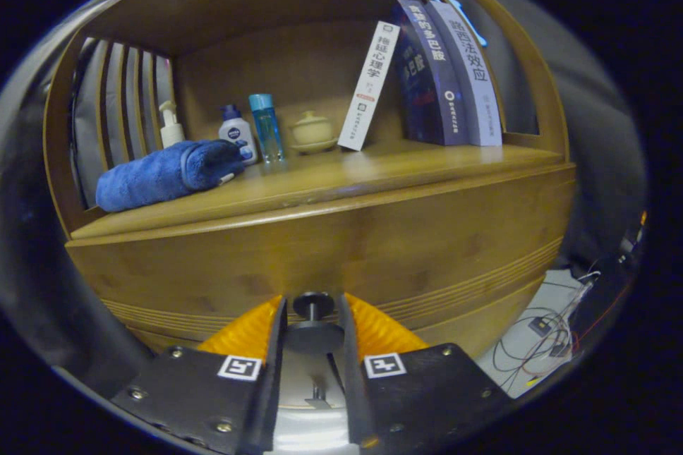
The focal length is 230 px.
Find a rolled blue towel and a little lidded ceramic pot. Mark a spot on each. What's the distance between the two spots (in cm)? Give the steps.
Rolled blue towel: pixel (166, 174), depth ≈ 18.8 cm
Little lidded ceramic pot: pixel (312, 132), depth ≈ 34.8 cm
Offset across the image ≈ 17.3 cm
Depth offset = 34.8 − 18.8 = 16.0 cm
Distance = √(offset across the image² + depth offset²) = √(17.3² + 16.0²) = 23.6 cm
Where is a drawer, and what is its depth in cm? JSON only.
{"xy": [353, 250], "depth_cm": 12.8}
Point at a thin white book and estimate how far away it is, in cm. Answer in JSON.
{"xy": [368, 85], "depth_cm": 25.8}
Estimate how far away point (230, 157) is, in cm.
27.1
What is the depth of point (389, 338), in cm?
8.3
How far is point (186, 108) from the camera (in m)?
0.42
